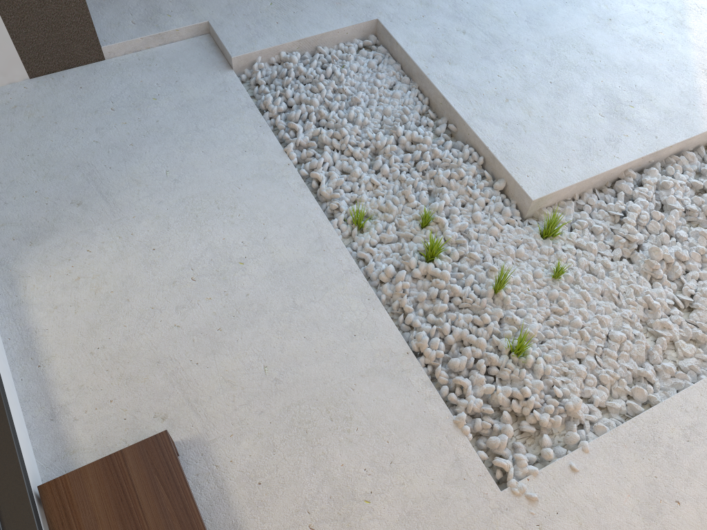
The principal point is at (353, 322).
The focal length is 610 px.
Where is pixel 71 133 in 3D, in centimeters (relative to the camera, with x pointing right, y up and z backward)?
(-110, 73, -237)

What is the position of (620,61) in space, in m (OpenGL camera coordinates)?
(1.19, 1.17, -2.71)

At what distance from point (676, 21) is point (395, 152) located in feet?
5.26

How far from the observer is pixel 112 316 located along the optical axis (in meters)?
1.97

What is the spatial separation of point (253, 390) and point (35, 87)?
5.42 ft

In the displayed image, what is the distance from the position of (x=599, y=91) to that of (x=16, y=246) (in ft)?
7.79

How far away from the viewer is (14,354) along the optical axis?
1884mm

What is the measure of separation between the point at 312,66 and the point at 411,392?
61.5 inches

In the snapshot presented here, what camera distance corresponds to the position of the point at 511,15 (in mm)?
2838

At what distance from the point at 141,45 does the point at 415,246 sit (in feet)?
4.98

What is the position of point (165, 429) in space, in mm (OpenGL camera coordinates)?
(-553, -314, -1790)

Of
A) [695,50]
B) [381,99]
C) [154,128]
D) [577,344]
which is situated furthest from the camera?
[695,50]

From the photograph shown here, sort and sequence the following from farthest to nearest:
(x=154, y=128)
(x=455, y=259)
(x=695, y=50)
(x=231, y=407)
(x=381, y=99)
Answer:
(x=695, y=50), (x=381, y=99), (x=154, y=128), (x=455, y=259), (x=231, y=407)

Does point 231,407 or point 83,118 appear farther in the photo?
point 83,118

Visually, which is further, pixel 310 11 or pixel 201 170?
pixel 310 11

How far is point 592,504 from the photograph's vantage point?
176 cm

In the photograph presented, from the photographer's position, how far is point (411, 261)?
213cm

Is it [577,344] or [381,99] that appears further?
[381,99]

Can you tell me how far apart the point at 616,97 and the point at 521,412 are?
1.53m

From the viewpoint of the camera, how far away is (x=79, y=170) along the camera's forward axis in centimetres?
228

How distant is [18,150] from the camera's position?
2.31 m

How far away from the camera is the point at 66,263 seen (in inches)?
81.2

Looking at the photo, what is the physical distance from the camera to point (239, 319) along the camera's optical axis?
199cm
